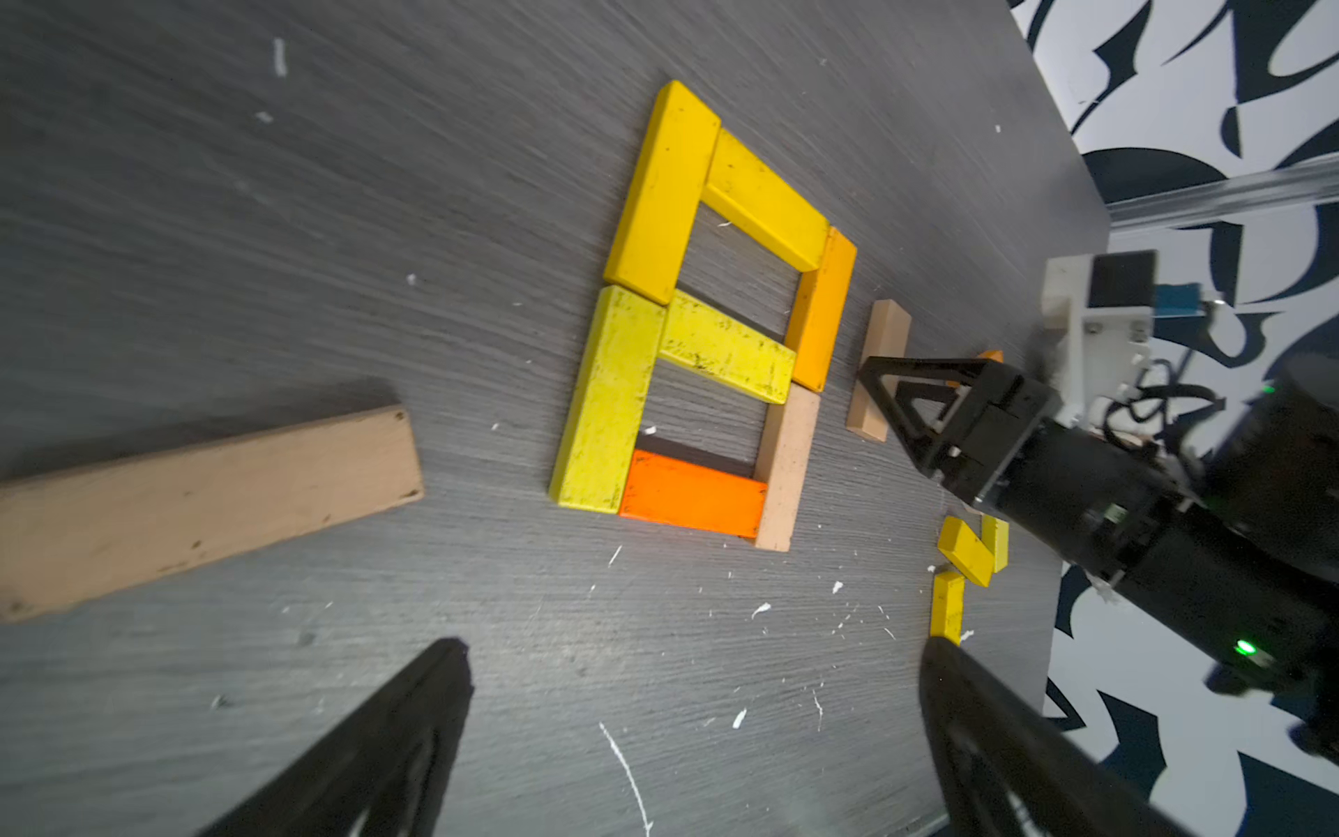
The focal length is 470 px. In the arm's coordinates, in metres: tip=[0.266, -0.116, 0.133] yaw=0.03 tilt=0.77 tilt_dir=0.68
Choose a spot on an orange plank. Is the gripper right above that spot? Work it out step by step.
Orange plank: at (692, 499)
Going straight down, the gripper lands at: (502, 528)
Offset right in the picture ≈ 0.086 m
Offset up in the picture ≈ 0.001 m
Picture right, in the arm's axes = (cos(yaw), sin(yaw)) = (cos(0.03), sin(0.03)) = (1.000, 0.030)
Picture up, in the arm's axes = (-sin(yaw), cos(yaw)) = (-0.030, 1.000)
Move = offset right × picture right + offset up × picture up = 0.086 × (1.000, 0.030) + 0.001 × (-0.030, 1.000) = (0.086, 0.004) m
New position = tip + move = (0.266, -0.116) + (0.086, 0.004) = (0.352, -0.112) m
Length of the move = √(0.086² + 0.004²) = 0.086 m
Lined up (within 0.02 m)? 0.086 ≥ 0.02, so no
